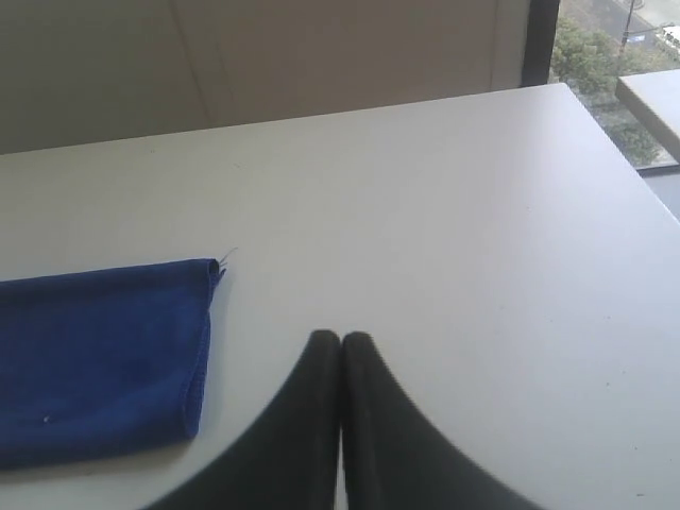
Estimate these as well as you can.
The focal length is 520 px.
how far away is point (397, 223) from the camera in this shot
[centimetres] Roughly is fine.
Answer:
It's about 50 centimetres away.
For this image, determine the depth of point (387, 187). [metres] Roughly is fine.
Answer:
It's about 0.54 metres away.
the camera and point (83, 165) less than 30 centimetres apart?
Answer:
no
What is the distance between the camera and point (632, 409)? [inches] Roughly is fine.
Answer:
Maybe 13 inches.
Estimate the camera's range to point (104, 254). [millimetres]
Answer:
That's 522 millimetres.
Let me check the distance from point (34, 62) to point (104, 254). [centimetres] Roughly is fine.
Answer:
About 40 centimetres apart.
